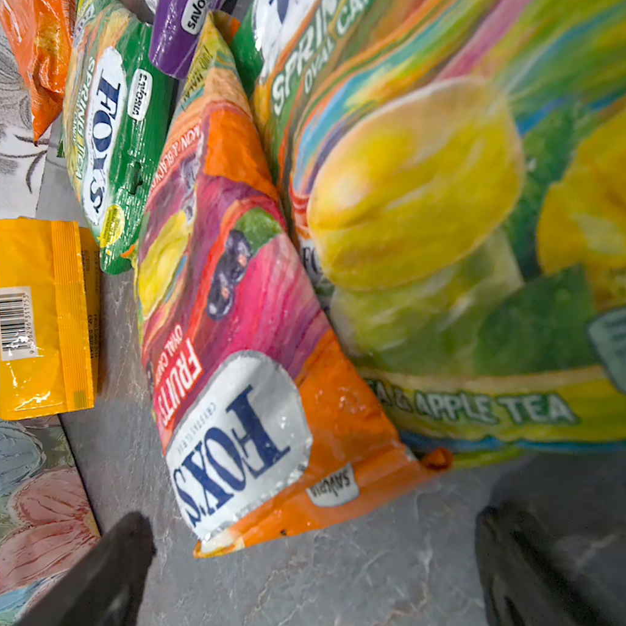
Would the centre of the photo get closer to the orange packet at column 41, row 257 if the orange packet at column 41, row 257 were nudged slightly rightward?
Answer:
Yes.
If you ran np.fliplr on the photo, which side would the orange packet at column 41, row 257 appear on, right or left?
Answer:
Right.
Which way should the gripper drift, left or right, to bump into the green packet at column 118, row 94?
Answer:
Left.
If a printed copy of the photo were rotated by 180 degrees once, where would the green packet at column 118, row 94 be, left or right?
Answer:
Right.
